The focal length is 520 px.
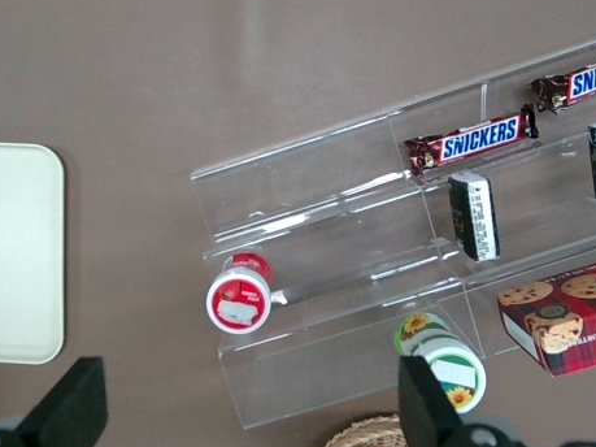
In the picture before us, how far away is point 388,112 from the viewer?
1.853 feet

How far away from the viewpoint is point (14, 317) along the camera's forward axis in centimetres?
61.4

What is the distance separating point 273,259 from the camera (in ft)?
1.93

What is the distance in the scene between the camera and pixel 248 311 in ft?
1.45

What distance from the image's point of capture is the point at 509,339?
531 millimetres

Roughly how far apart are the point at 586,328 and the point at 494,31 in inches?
13.30

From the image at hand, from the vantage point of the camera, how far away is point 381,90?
22.19 inches

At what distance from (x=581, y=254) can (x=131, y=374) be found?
0.52 metres

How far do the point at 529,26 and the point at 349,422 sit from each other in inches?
19.51

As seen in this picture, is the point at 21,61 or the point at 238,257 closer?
the point at 238,257

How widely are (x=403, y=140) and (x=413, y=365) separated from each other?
0.46 meters

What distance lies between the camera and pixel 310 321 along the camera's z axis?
0.59 m

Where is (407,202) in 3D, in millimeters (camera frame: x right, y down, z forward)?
(122, -24, 580)

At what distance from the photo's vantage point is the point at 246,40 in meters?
0.56

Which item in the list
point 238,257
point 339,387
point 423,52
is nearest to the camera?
point 238,257

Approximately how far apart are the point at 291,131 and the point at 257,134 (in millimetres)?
38

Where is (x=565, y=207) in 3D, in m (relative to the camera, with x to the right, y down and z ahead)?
(0.298, -0.019, 0.583)

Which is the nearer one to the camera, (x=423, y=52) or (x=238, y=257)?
(x=238, y=257)

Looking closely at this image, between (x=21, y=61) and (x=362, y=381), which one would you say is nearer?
(x=362, y=381)

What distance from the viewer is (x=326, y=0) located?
549 mm

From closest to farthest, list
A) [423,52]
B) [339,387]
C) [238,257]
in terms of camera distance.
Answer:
[238,257]
[339,387]
[423,52]

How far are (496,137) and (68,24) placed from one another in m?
0.47

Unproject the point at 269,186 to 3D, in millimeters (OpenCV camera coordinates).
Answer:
(-32, -42, 580)
